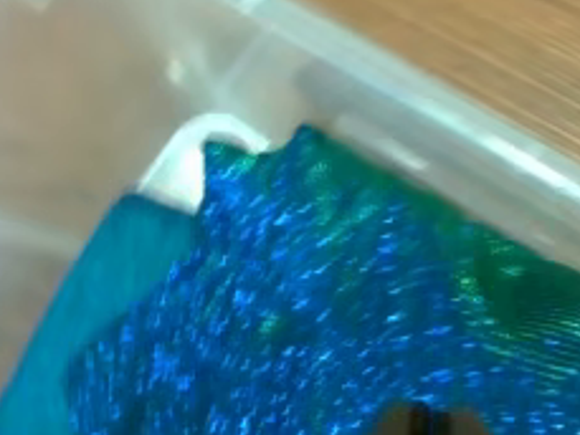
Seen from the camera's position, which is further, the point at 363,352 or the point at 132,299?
the point at 132,299

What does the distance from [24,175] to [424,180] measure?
138 mm

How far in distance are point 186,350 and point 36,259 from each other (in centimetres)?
10.7

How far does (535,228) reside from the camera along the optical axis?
0.700 feet

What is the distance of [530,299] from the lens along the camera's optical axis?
0.205 meters

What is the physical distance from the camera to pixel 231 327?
0.233 metres

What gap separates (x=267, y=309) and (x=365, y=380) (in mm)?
35

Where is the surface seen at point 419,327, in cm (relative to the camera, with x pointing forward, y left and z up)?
(21.0, -3.3, -2.8)

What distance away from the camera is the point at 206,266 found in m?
0.243

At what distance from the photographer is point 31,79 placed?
0.868ft

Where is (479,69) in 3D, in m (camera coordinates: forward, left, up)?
(0.339, -0.081, 0.063)

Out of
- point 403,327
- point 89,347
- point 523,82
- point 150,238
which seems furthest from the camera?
point 523,82

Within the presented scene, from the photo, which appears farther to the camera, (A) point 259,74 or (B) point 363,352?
(A) point 259,74

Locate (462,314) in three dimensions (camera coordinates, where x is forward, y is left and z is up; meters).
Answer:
(0.207, -0.044, -0.025)

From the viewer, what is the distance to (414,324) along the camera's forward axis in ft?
0.691

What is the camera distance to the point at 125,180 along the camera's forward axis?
338 mm

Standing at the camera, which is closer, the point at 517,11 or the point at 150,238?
the point at 150,238

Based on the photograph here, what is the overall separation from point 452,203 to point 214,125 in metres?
0.127

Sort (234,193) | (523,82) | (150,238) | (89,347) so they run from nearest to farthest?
(234,193), (89,347), (150,238), (523,82)

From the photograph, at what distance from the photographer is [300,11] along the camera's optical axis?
0.215m

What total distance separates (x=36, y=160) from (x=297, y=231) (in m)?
0.108

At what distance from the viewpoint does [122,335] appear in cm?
25.3

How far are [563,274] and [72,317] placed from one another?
6.38 inches
